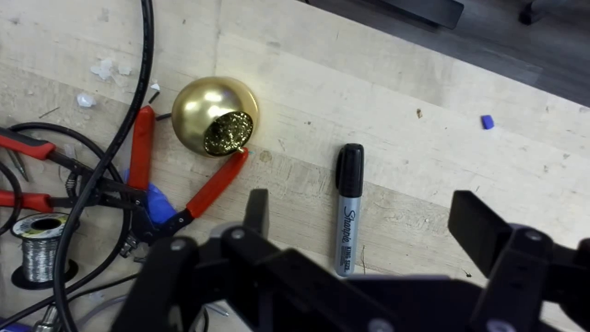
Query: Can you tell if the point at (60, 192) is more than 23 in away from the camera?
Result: No
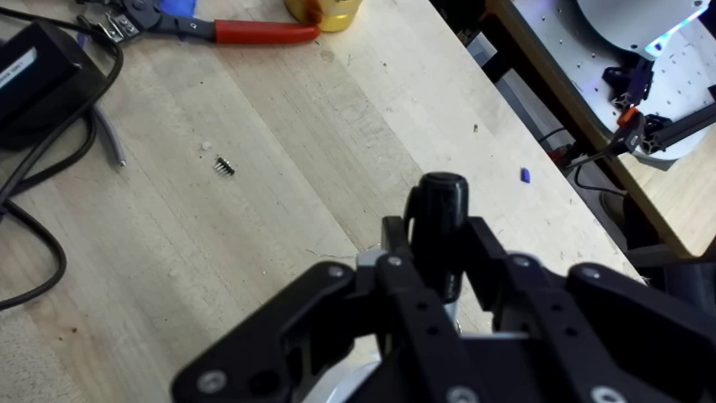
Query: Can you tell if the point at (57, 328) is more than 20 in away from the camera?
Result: No
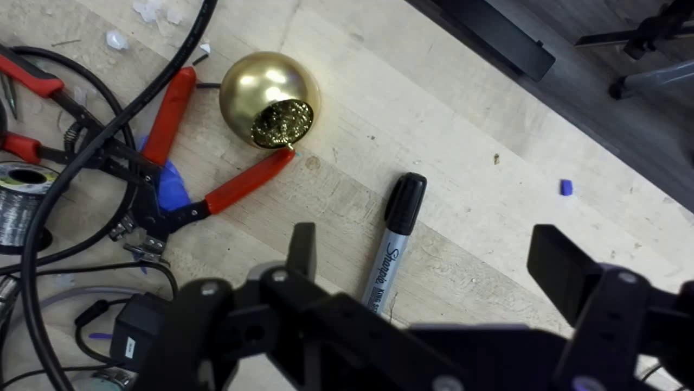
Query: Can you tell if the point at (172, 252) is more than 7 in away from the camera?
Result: Yes
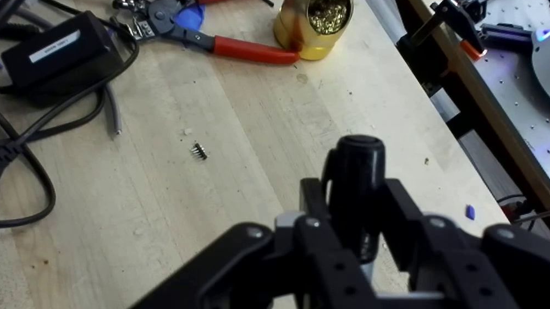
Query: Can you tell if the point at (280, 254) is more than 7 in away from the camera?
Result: No
